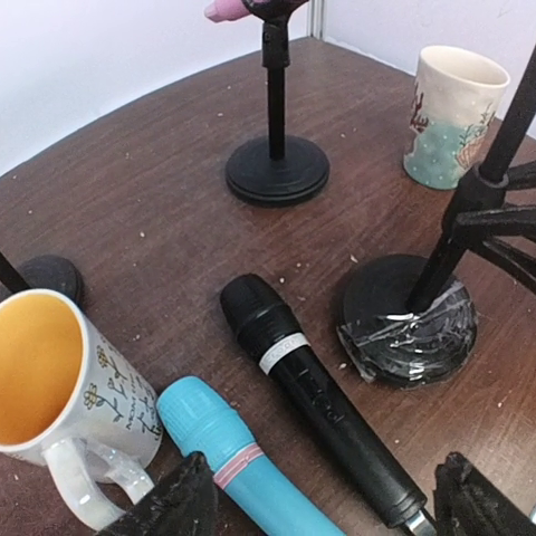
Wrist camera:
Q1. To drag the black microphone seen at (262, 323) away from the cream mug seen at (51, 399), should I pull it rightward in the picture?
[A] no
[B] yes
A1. B

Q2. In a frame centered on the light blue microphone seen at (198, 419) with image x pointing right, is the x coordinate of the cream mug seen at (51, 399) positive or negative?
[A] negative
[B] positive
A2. A

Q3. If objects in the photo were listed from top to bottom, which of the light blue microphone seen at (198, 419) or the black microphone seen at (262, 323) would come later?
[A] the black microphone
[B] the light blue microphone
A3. B

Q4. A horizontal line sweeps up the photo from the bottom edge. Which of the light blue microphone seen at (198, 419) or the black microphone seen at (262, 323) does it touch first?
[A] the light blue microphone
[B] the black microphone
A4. A

